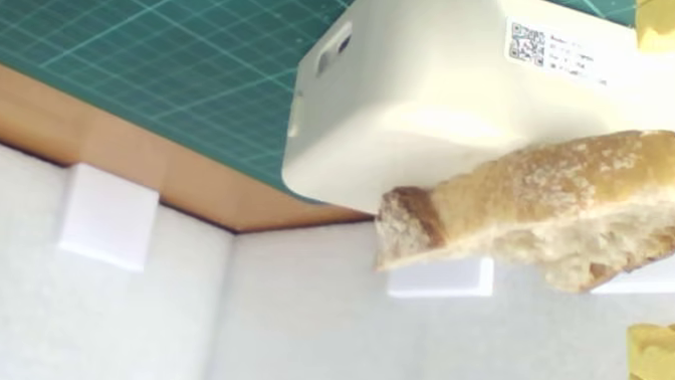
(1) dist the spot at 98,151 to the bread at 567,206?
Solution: 36.9 cm
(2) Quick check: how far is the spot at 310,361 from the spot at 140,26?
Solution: 32.1 cm
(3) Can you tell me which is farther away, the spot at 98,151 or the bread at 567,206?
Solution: the spot at 98,151
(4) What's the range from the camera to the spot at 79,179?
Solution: 55.3 cm
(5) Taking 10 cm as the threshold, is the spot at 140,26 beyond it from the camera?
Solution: yes
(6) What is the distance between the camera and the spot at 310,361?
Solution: 57.5 cm
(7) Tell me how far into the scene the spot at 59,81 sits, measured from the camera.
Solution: 41.0 cm
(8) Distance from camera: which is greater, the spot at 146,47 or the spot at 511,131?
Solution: the spot at 146,47
